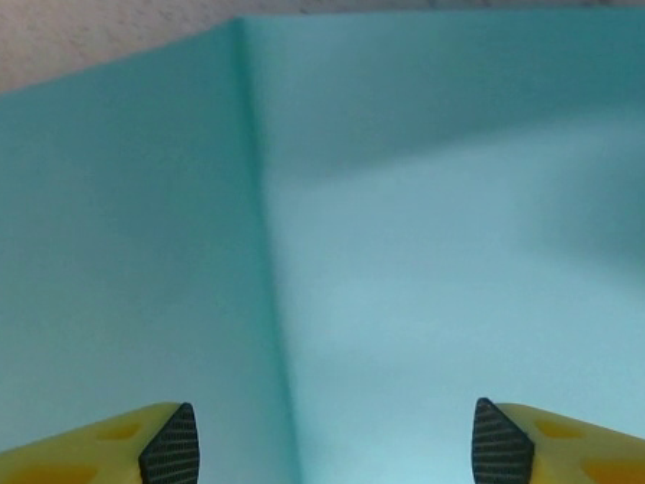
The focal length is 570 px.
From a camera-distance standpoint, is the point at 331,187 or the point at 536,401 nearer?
the point at 536,401

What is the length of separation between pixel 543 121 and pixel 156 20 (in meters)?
0.16

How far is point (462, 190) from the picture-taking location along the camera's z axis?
0.13 m

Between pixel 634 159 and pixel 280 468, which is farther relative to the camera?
pixel 280 468

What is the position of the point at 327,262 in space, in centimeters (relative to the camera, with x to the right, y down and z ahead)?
(0.2, 0.6, 16.8)

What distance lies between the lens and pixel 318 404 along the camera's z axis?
189mm

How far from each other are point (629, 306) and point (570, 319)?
0.52 inches

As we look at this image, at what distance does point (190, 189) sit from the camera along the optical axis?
16.7 centimetres

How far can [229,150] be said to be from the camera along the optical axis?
0.17 metres

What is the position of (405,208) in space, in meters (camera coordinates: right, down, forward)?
(0.021, -0.009, 0.144)

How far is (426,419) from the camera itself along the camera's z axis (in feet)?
0.53

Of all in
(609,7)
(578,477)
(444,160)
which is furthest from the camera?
(444,160)

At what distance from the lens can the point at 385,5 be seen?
13.4 cm

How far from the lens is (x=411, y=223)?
14.4 centimetres

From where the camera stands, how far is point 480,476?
0.303 feet

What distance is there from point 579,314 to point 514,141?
4.0 centimetres

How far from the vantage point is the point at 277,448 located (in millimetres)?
193

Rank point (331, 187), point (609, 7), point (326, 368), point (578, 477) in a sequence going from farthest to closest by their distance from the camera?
point (326, 368)
point (331, 187)
point (609, 7)
point (578, 477)

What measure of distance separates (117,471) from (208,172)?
112 mm

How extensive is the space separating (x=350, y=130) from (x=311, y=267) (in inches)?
1.78

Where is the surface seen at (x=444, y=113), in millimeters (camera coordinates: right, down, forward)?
(28, -30, 130)

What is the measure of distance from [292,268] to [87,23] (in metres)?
0.17

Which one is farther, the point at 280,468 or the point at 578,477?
the point at 280,468
